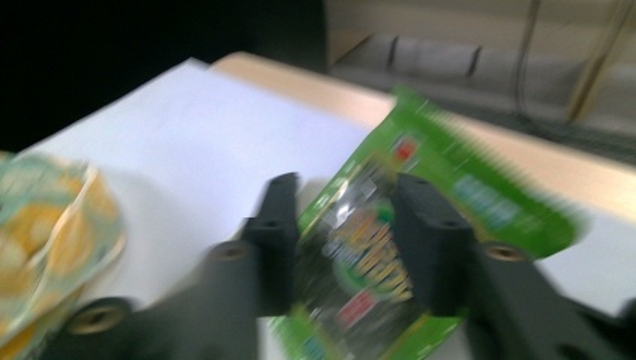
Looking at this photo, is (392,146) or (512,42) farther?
(512,42)

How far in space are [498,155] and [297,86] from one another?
0.26m

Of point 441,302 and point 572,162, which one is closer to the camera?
point 441,302

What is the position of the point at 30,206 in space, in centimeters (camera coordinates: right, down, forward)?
(-19.4, 1.8, 21.9)

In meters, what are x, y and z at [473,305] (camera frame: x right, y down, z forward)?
(0.032, 0.026, 0.067)

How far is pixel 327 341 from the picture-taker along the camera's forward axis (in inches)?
6.71

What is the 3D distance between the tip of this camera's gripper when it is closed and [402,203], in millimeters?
29

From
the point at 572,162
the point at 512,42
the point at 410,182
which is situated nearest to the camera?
the point at 410,182

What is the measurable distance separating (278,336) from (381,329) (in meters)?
0.06

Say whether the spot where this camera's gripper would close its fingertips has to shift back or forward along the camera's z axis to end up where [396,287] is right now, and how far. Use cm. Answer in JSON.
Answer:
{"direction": "forward", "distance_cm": 4.8}

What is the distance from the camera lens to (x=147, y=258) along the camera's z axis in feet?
0.84

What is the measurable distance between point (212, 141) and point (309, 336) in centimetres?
24.6

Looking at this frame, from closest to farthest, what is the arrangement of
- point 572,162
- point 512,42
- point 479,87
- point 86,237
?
point 86,237
point 572,162
point 512,42
point 479,87

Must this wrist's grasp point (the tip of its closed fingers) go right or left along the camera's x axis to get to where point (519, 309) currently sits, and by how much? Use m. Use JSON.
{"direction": "right", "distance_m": 0.023}

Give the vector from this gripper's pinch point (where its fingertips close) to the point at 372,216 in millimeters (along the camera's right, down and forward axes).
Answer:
(21, 14, 65)

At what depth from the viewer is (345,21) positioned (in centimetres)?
159.7

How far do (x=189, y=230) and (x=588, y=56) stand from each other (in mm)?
1368

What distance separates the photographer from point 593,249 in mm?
202

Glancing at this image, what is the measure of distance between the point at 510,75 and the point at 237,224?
1.66 m

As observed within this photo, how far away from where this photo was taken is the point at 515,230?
0.12 meters

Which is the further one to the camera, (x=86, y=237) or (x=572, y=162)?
(x=572, y=162)

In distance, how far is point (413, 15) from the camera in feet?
4.46

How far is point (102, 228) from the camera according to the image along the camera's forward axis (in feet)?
0.81

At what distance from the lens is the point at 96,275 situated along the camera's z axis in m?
0.25

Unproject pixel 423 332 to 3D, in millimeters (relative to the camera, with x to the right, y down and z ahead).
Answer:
(48, 70, 148)

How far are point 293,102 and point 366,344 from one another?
288 millimetres

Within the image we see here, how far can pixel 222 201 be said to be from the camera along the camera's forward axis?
28.8cm
